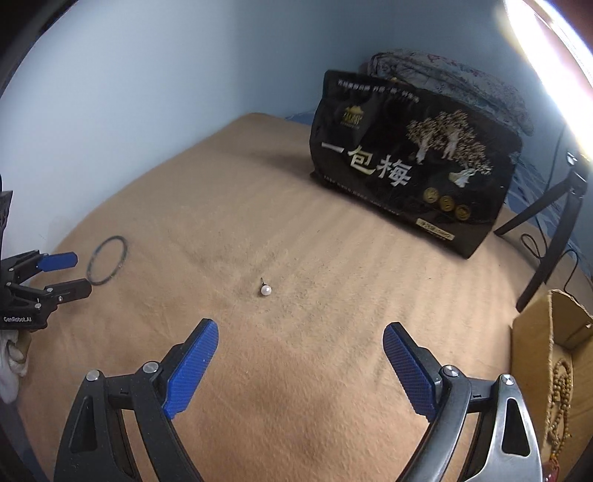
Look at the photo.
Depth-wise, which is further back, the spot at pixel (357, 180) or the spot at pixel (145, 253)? The spot at pixel (357, 180).
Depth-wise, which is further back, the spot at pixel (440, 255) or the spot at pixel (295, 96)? The spot at pixel (295, 96).
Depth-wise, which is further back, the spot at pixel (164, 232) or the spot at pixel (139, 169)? The spot at pixel (139, 169).
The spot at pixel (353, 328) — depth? Around 16.6 cm.
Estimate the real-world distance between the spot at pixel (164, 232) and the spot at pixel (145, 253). Around 3.5 cm.
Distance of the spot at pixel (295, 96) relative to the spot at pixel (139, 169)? Around 48.2 cm.
